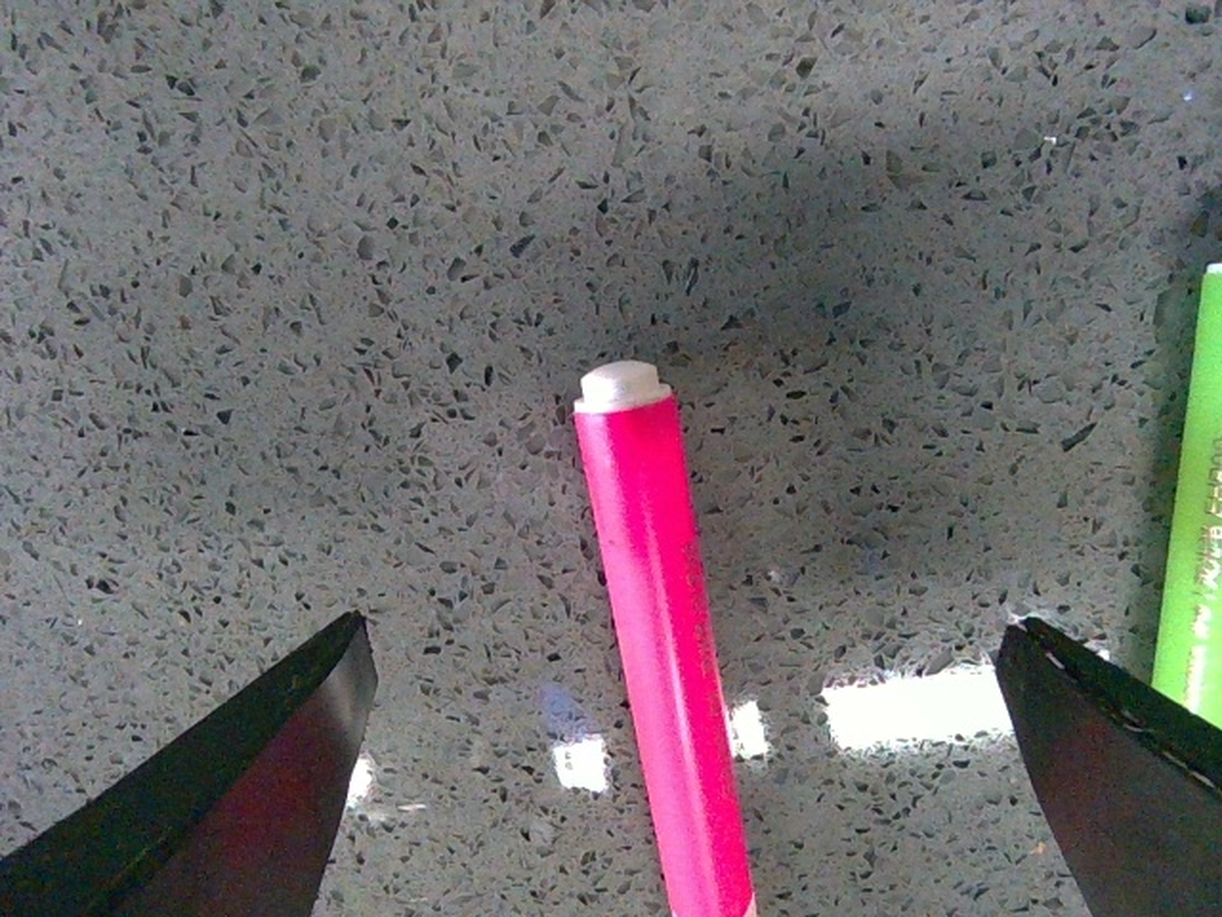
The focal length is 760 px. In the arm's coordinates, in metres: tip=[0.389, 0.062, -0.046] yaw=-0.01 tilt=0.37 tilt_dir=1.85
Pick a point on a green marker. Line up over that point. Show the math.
Green marker: pixel (1190, 629)
Where the gripper would land: (674, 595)
Error right in the image ≈ 0.078 m
Error up in the image ≈ -0.003 m
Image right, in the arm's axes = (cos(yaw), sin(yaw)) = (cos(-0.01), sin(-0.01)) = (1.000, -0.010)
Image up, in the arm's axes = (-sin(yaw), cos(yaw)) = (0.010, 1.000)
Move = error right × image right + error up × image up = 0.078 × (1.000, -0.010) + (-0.003) × (0.010, 1.000) = (0.078, -0.004) m
New position = tip + move = (0.389, 0.062) + (0.078, -0.004) = (0.467, 0.058) m
Distance to move = √(0.078² + (-0.004)²) = 0.078 m
Already lined up (within 0.02 m)? 0.078 ≥ 0.02, so no
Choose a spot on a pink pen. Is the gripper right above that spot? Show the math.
Pink pen: pixel (631, 434)
Where the gripper would land: (674, 595)
Error right in the image ≈ -0.007 m
Error up in the image ≈ 0.025 m
Image right, in the arm's axes = (cos(yaw), sin(yaw)) = (cos(-0.01), sin(-0.01)) = (1.000, -0.010)
Image up, in the arm's axes = (-sin(yaw), cos(yaw)) = (0.010, 1.000)
Move = error right × image right + error up × image up = -0.007 × (1.000, -0.010) + 0.025 × (0.010, 1.000) = (-0.007, 0.025) m
New position = tip + move = (0.389, 0.062) + (-0.007, 0.025) = (0.382, 0.087) m
Distance to move = √((-0.007)² + 0.025²) = 0.026 m
Lined up (within 0.02 m)? 0.026 ≥ 0.02, so no
